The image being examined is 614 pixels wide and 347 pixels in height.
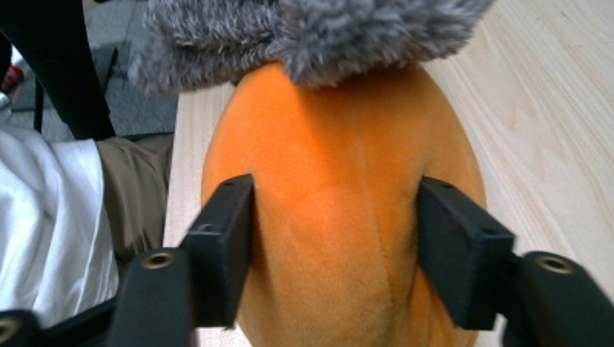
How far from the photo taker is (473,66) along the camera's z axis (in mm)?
272

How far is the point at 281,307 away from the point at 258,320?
0.011 metres

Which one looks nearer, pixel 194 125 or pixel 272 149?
pixel 272 149

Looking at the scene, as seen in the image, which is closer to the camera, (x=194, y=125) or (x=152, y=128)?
(x=194, y=125)

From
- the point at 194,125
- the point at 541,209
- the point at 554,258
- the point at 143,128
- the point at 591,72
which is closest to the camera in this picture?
the point at 554,258

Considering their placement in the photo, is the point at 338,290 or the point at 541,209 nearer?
the point at 338,290

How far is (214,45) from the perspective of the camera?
12.9cm

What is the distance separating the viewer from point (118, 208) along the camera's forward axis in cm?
29.3

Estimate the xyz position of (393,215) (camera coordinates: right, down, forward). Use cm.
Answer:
(2.3, 1.1, 8.8)

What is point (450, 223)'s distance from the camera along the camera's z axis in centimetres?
7.8

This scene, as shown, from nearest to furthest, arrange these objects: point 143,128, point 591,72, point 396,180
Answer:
1. point 396,180
2. point 591,72
3. point 143,128

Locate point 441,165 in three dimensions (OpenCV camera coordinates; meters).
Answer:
(0.042, -0.003, 0.106)

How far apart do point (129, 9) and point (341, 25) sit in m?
1.748

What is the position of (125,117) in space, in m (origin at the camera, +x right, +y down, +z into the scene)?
(-0.624, -0.193, 1.131)

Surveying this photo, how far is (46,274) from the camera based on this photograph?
0.753ft

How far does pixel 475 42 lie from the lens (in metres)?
0.289

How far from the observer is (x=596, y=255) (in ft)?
0.614

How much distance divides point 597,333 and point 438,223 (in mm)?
36

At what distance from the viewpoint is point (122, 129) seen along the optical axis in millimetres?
1101

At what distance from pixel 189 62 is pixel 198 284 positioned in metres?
0.098

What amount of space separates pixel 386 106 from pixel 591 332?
0.067 meters

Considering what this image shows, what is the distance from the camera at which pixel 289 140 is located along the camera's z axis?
0.310 feet

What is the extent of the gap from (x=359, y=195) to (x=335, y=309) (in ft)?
0.095
